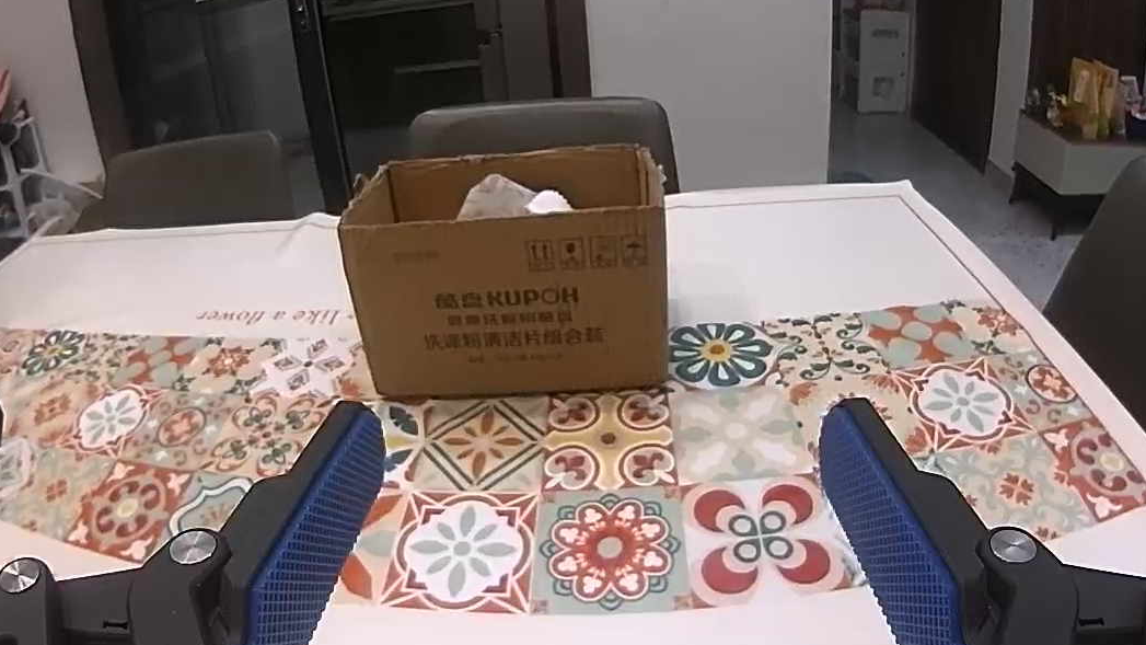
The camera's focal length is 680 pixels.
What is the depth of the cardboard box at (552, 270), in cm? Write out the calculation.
Real size ≈ 22.7 cm
Edge pixels: (348, 280), (665, 265)
Apparent size = √((665 − 348)² + (280 − 265)²) = 317 px
Depth = focal length × real size ÷ apparent size = 680 × 22.7 ÷ 317 = 48.7 cm
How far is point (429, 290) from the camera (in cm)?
46.7
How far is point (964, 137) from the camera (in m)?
2.905
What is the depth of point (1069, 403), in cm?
42.9
